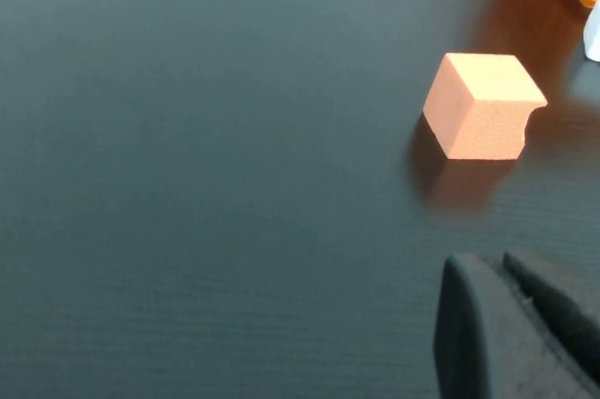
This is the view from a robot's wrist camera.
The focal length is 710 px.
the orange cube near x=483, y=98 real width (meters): 0.05
